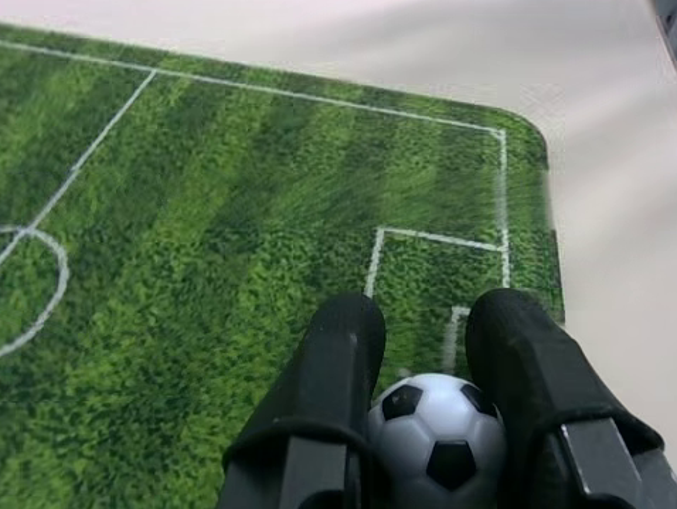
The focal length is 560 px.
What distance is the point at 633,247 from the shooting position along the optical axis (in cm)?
12.6

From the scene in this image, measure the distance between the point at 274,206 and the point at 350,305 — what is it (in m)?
0.049

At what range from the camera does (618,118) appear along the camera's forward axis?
165mm

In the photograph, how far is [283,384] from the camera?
2.79 inches

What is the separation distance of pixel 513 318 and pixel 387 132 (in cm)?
8.5

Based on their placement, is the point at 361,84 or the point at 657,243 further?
the point at 361,84

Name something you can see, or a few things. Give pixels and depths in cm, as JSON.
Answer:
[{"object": "soccer ball", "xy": [436, 447], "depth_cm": 7.3}]

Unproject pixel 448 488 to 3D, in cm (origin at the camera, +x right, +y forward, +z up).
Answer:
(1.5, 7.2, -3.2)

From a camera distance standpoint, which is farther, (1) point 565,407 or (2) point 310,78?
(2) point 310,78

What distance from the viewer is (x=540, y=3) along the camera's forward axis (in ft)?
0.730

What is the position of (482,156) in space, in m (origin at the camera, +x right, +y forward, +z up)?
(0.038, 0.147, 0.026)

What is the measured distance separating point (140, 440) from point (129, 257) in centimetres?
4.2

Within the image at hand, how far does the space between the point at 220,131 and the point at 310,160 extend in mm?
27

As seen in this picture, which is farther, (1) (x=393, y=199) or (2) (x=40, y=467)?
(1) (x=393, y=199)

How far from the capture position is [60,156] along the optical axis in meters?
0.145

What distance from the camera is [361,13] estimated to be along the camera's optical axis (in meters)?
0.210

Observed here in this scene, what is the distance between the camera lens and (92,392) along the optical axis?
10.0cm

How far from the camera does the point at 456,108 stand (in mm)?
163
